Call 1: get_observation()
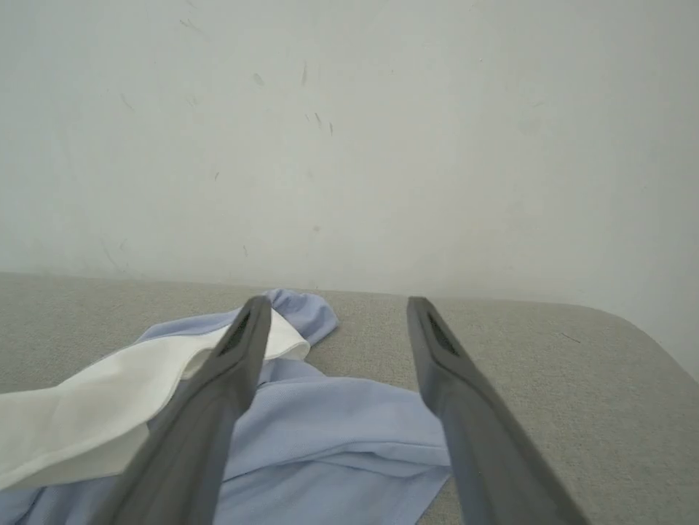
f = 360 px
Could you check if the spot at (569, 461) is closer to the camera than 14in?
Yes
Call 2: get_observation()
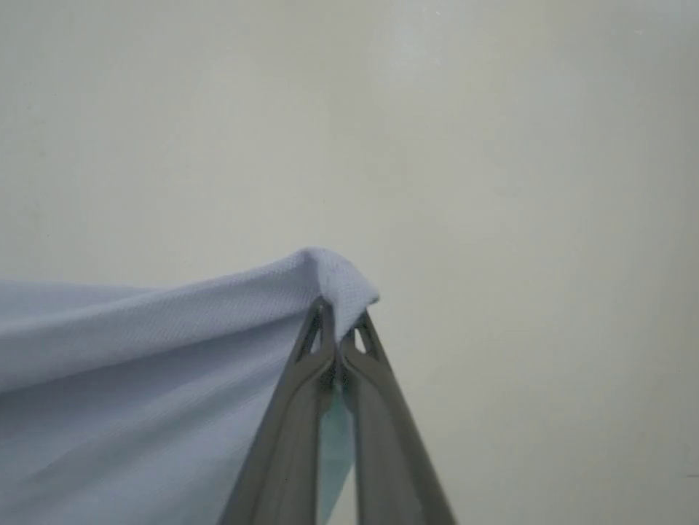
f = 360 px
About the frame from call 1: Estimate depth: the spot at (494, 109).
The spot at (494, 109) sits 18.7in from the camera.
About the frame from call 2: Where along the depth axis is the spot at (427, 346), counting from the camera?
The range from the camera to the spot at (427, 346) is 17.0in.
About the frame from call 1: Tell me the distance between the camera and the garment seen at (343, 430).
Along the camera's viewing axis, the garment seen at (343, 430) is 9.2in out.
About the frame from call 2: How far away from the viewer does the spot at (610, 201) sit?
Relative to the camera, the spot at (610, 201) sits at a depth of 16.5in.
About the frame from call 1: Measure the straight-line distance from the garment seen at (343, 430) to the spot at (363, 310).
The direct distance between the garment seen at (343, 430) and the spot at (363, 310) works out to 8.2in.
